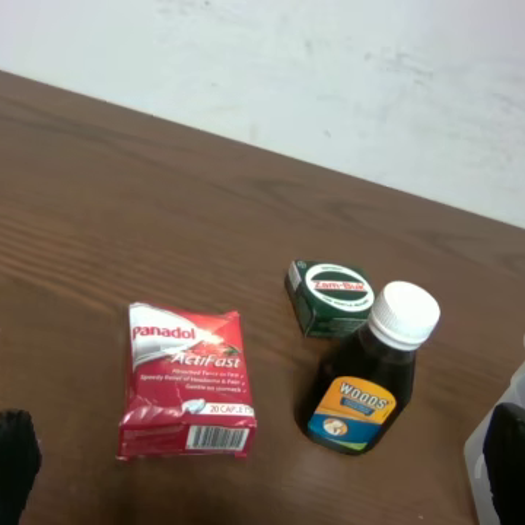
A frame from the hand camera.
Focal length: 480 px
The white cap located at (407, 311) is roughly 3.0 cm across.
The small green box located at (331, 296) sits 35.6 cm from the camera.
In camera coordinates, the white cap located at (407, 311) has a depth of 22.3 cm.
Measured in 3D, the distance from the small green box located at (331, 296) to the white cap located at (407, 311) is 13.4 cm.
